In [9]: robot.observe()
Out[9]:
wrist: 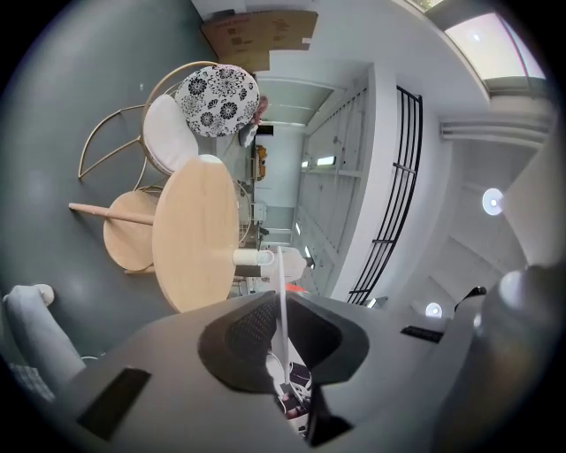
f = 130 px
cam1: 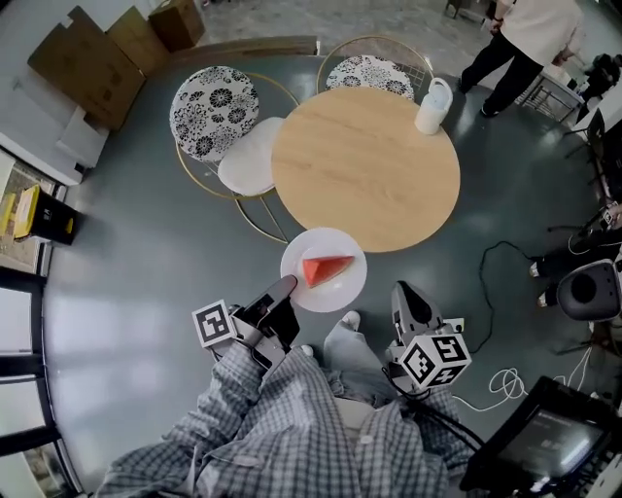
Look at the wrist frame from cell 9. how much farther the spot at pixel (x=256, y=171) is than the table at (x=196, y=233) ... 5.00 meters
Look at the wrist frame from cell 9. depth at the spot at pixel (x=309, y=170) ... 4.97 meters
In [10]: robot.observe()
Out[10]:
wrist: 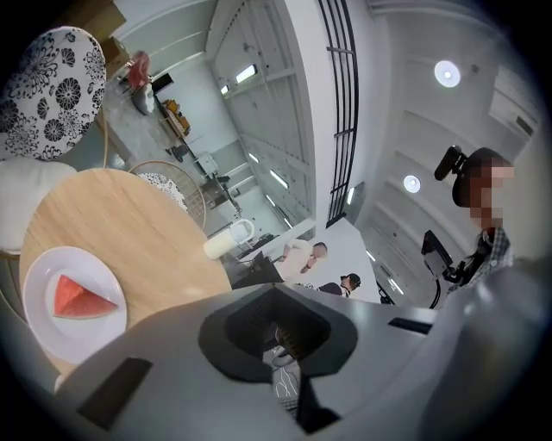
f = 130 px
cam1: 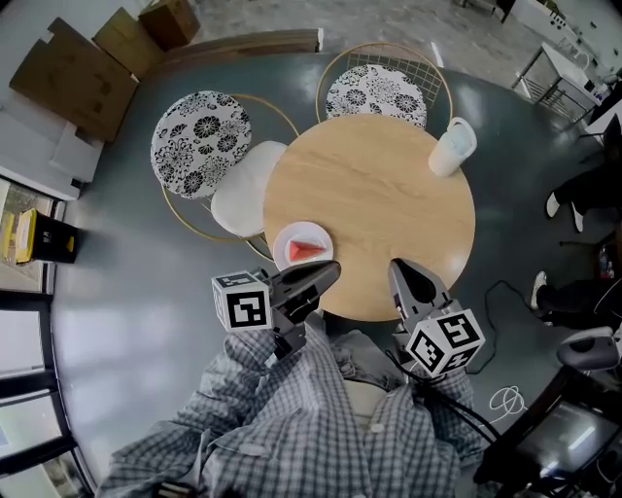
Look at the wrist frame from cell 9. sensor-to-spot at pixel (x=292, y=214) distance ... 6.48 meters
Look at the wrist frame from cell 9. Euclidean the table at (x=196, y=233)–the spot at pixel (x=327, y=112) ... 4.78 meters
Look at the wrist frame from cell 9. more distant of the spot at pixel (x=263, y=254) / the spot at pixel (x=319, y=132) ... the spot at pixel (x=319, y=132)
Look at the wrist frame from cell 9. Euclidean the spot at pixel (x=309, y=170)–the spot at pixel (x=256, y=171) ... 2.14 meters
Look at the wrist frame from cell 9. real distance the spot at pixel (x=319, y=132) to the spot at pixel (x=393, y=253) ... 4.50 meters
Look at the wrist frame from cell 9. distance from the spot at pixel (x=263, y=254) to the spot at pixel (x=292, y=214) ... 5.88 meters
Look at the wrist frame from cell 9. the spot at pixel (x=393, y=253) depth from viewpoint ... 2.49 meters
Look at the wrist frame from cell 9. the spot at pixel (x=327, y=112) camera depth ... 3.21 meters
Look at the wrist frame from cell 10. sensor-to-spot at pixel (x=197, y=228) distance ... 0.49 meters
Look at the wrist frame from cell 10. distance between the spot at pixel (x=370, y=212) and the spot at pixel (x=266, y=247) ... 3.91 meters
